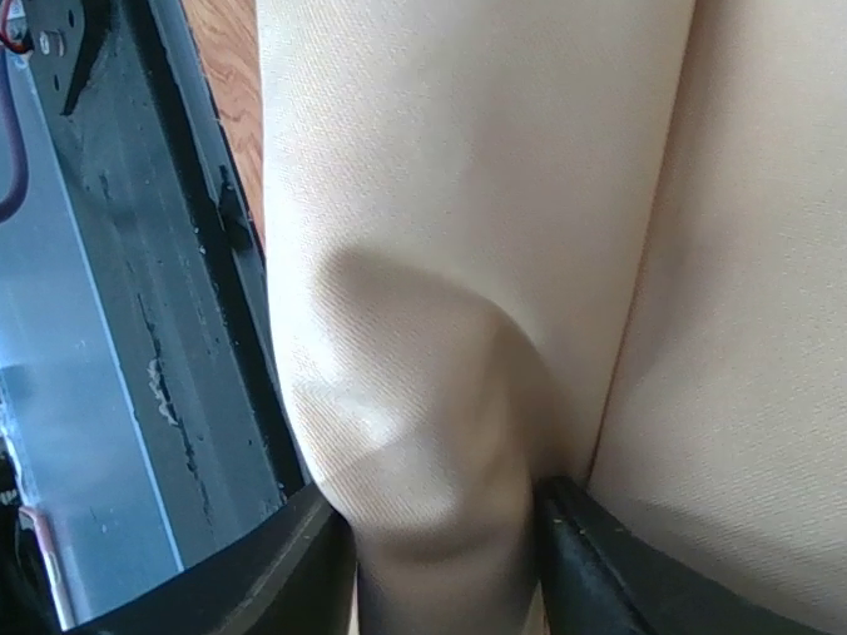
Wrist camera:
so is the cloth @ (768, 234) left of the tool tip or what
no
